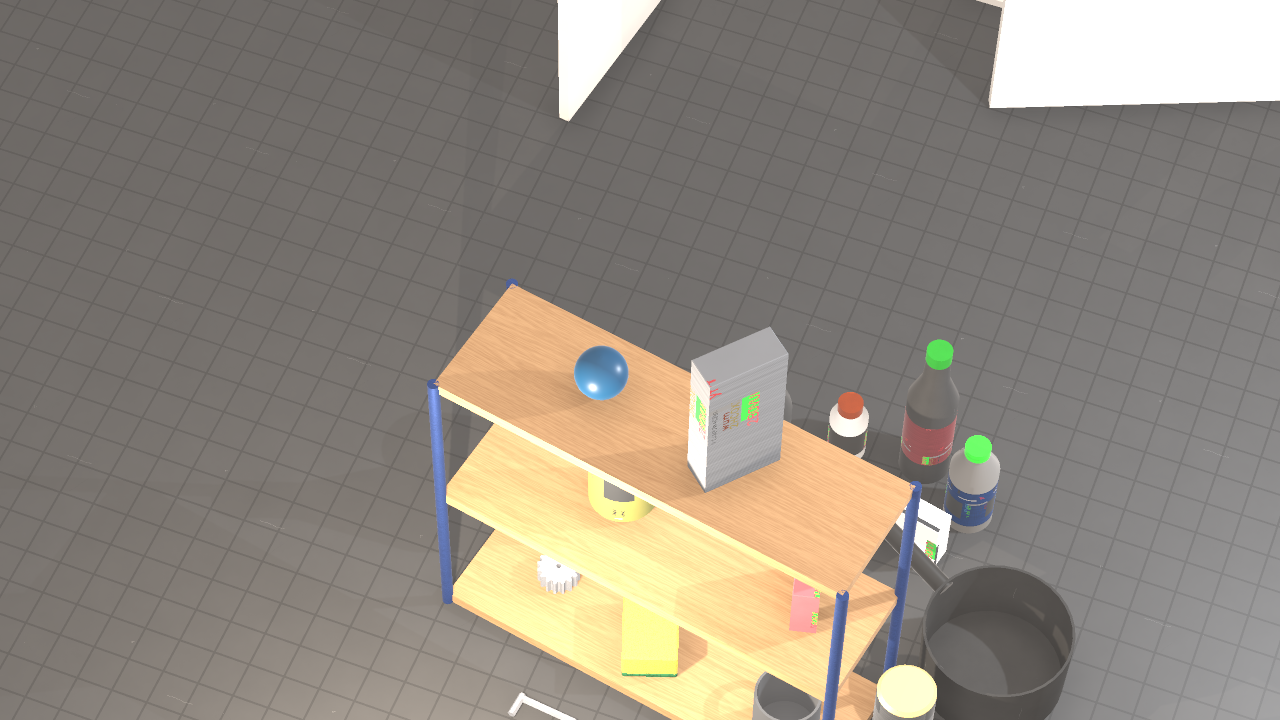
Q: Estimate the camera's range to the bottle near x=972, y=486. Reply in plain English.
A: I'd estimate 389cm.
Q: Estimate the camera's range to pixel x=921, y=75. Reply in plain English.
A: I'd estimate 436cm.
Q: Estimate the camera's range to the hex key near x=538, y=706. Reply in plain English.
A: I'd estimate 382cm.
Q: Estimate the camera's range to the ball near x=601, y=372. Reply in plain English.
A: I'd estimate 350cm.
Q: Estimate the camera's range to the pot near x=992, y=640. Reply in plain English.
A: I'd estimate 388cm.
